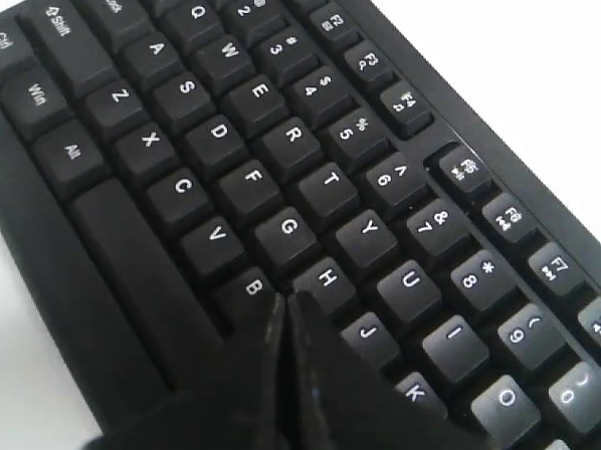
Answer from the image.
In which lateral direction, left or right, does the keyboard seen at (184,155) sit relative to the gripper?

Left.

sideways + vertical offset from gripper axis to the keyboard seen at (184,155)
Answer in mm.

Left: 30 mm; up: 37 mm.

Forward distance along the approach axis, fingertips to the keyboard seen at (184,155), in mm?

50 mm.

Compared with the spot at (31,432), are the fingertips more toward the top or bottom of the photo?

Top.

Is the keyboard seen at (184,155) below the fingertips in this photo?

No.

